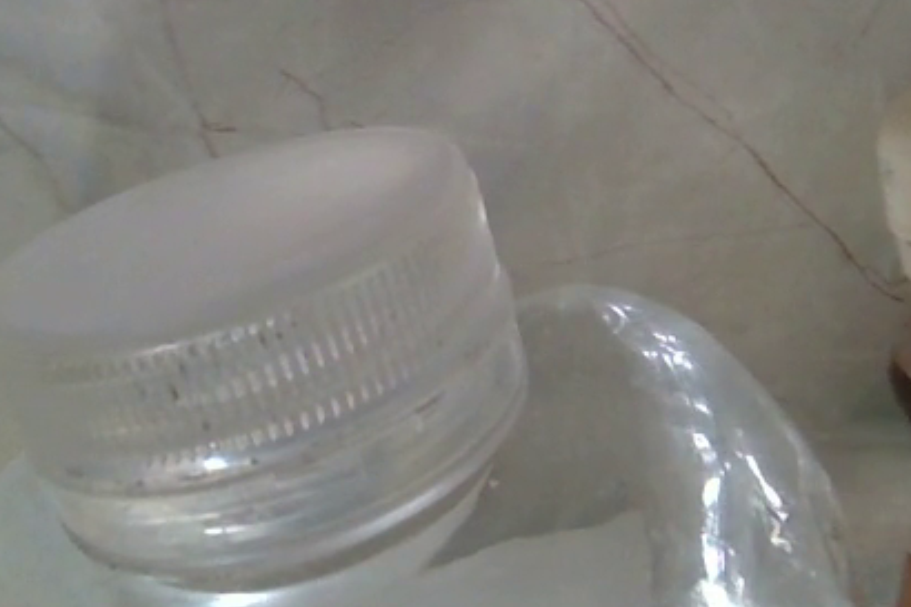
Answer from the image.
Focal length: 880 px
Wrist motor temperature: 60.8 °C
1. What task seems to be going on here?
The camera is close to a capped container, perhaps to grasp it or open it, but no action is clearly under way.
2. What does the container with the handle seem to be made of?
It seems to be made of clear plastic.
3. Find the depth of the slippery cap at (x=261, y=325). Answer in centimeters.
about 8.4 cm
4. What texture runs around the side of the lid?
Fine vertical ridges run around the side of the lid.
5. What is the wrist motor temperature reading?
60.8 °C
